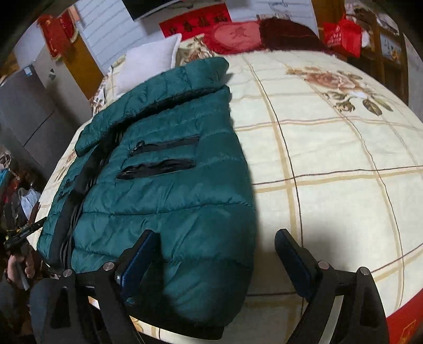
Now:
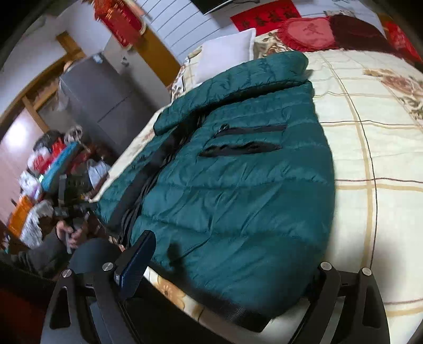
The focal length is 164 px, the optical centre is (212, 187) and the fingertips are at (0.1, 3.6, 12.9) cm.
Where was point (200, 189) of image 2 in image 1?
[123, 216]
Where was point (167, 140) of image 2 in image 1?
[88, 162]
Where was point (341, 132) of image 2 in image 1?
[257, 136]
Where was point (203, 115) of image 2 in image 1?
[120, 132]
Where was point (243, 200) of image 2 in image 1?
[167, 226]
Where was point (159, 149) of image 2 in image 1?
[81, 172]
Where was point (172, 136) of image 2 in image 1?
[92, 157]
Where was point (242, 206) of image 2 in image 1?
[167, 232]
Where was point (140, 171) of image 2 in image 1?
[67, 199]
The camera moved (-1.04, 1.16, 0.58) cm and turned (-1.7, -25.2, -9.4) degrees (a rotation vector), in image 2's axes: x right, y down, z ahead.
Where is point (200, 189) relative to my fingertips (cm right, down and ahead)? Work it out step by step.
Match in image 1: (123, 216)
Lens distortion: large, but it has little effect on this depth
Without the rotation = (123, 216) rotated by (1.7, 25.2, 9.4) degrees = (200, 200)
Parallax in y = 200 - 189 = 11 px
Pixels from centre = 200 - 187 = 13 px
Depth = (focal length × move down - pixels from centre × move ahead) / parallax = (164 × 1.16 - 13 × 0.58) / 11 = (190.24 - 7.54) / 11 = 182.7 / 11 = 16.6 cm
Right of the camera = (x - centre x) × depth / focal length = (200 - 212) × 16.6 / 164 = -1.2 cm
Down from the camera = (y - centre y) × depth / focal length = (189 - 187) × 16.6 / 164 = 0.2 cm
From the fingertips = (right, down, depth) - fingertips = (-1.2, 0.2, 16.6) - (0.1, 3.6, 12.9) = (-1.3, -3.4, 3.7) cm
Would closing now pinch that exact spot? no
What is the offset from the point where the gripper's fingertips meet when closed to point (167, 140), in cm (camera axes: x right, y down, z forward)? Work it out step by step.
Match in image 1: (88, 162)
Lens distortion: too large to triangulate
Depth by eye ≈ 29.8 cm
Right of the camera ≈ -8.7 cm
Down from the camera ≈ -9.2 cm
From the fingertips = (right, down, depth) - fingertips = (-8.7, -9.2, 29.8) - (0.1, 3.6, 12.9) = (-8.8, -12.8, 16.9) cm
Would closing now pinch that exact spot? no
